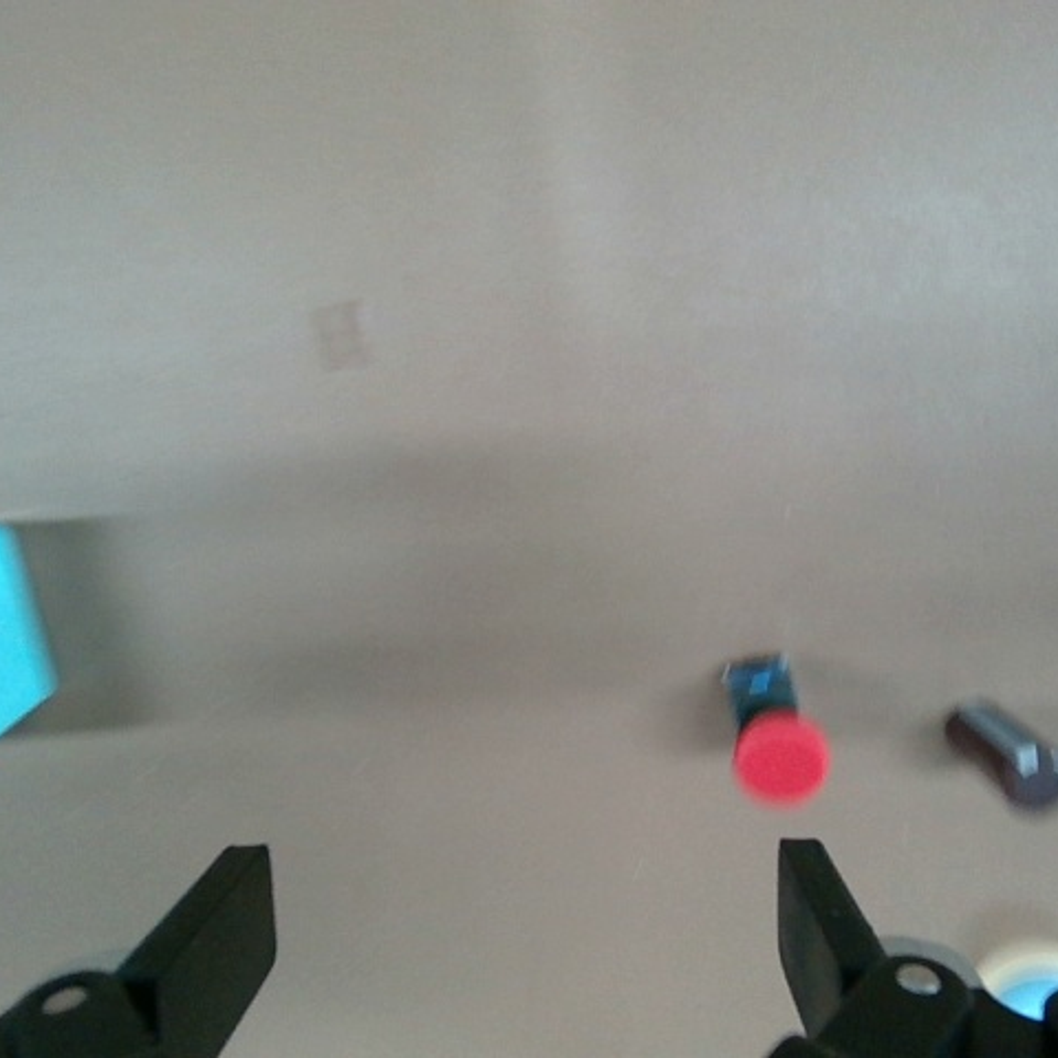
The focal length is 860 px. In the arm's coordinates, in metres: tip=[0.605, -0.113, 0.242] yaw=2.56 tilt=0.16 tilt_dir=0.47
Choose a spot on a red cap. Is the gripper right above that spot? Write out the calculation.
Red cap: pixel (781, 750)
Going straight down, the gripper lands at: (603, 552)
Gap right in the picture ≈ 0.074 m
Gap up in the picture ≈ -0.064 m
Picture right, in the arm's axes = (cos(yaw), sin(yaw)) = (cos(2.56), sin(2.56)) = (-0.836, 0.549)
Picture up, in the arm's axes = (-sin(yaw), cos(yaw)) = (-0.549, -0.836)
Move = gap right × picture right + gap up × picture up = 0.074 × (-0.836, 0.549) + (-0.064) × (-0.549, -0.836) = (-0.027, 0.094) m
Goal = tip + move = (0.605, -0.113) + (-0.027, 0.094) = (0.578, -0.019) m
Length of the move = √((-0.027)² + 0.094²) = 0.098 m
Lined up (within 0.02 m)? 0.098 ≥ 0.02, so no
